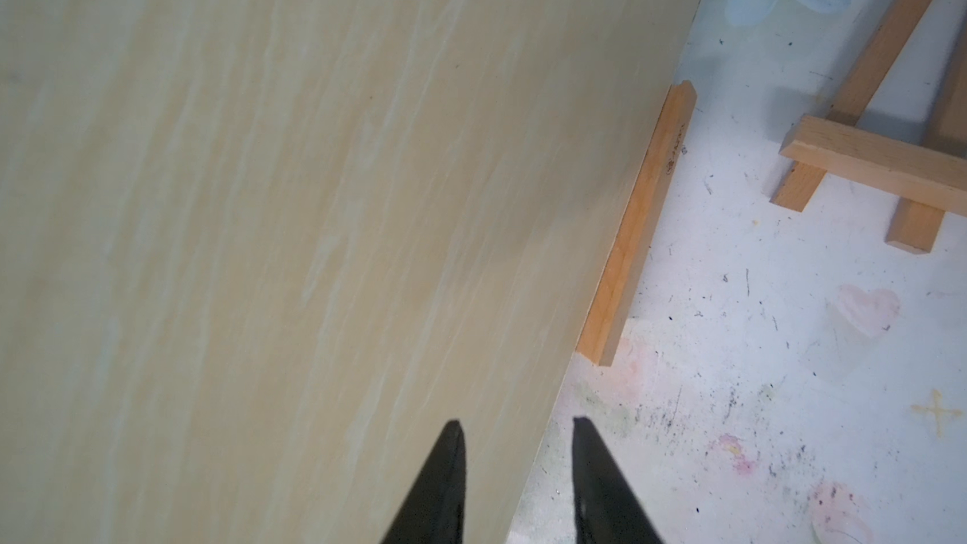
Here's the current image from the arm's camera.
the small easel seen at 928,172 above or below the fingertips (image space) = Above
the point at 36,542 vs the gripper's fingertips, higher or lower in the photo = Lower
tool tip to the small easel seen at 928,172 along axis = 162 millimeters
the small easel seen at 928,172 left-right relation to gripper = Right
